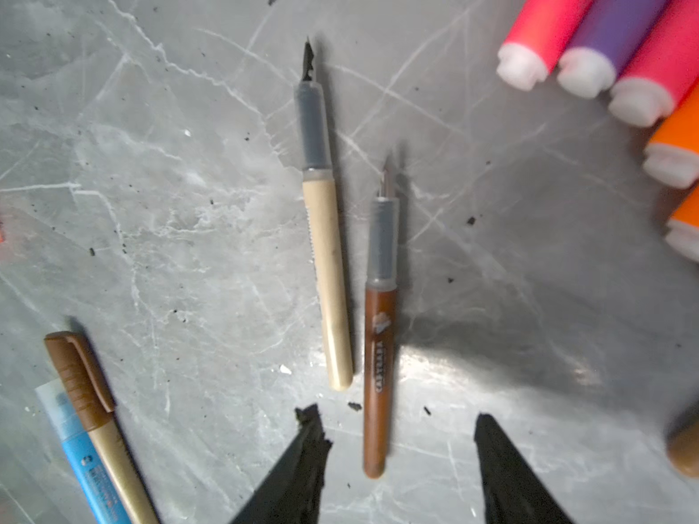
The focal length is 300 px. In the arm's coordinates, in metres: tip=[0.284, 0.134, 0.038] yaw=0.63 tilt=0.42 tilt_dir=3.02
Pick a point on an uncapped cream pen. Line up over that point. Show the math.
Uncapped cream pen: pixel (325, 278)
Where the gripper would land: (415, 380)
Offset right in the picture ≈ -0.035 m
Offset up in the picture ≈ 0.038 m
Picture right, in the arm's axes = (cos(yaw), sin(yaw)) = (cos(0.63), sin(0.63)) = (0.808, 0.589)
Picture up, in the arm's axes = (-sin(yaw), cos(yaw)) = (-0.589, 0.808)
Move = offset right × picture right + offset up × picture up = -0.035 × (0.808, 0.589) + 0.038 × (-0.589, 0.808) = (-0.051, 0.010) m
New position = tip + move = (0.284, 0.134) + (-0.051, 0.010) = (0.233, 0.144) m
Length of the move = √((-0.051)² + 0.010²) = 0.052 m
Lined up before the move (within 0.02 m)? 0.052 ≥ 0.02, so no
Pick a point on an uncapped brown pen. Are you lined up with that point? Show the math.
Uncapped brown pen: pixel (378, 333)
Where the gripper would land: (415, 380)
Offset right in the picture ≈ -0.012 m
Offset up in the picture ≈ 0.021 m
Picture right, in the arm's axes = (cos(yaw), sin(yaw)) = (cos(0.63), sin(0.63)) = (0.808, 0.589)
Picture up, in the arm's axes = (-sin(yaw), cos(yaw)) = (-0.589, 0.808)
Move = offset right × picture right + offset up × picture up = -0.012 × (0.808, 0.589) + 0.021 × (-0.589, 0.808) = (-0.022, 0.010) m
New position = tip + move = (0.284, 0.134) + (-0.022, 0.010) = (0.262, 0.144) m
Length of the move = √((-0.022)² + 0.010²) = 0.024 m
Lined up (within 0.02 m)? 0.024 ≥ 0.02, so no
